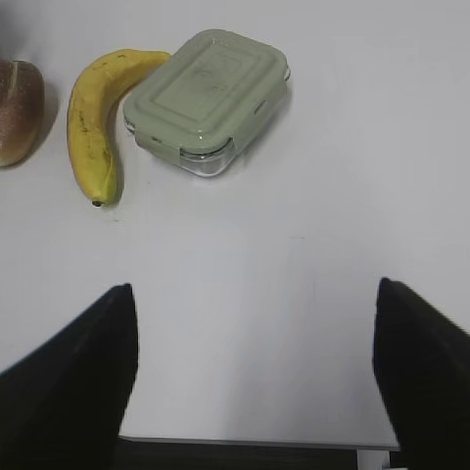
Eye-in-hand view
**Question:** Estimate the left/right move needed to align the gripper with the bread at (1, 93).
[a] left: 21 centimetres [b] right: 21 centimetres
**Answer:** a

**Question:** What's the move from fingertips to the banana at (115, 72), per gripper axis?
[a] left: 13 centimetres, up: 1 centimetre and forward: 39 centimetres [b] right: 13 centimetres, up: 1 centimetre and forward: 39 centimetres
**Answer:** a

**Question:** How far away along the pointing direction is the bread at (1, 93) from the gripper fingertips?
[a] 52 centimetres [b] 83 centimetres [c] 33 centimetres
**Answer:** c

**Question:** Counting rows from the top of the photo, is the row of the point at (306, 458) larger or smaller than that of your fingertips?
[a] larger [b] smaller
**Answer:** a

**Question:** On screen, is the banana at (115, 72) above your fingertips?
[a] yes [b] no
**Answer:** a

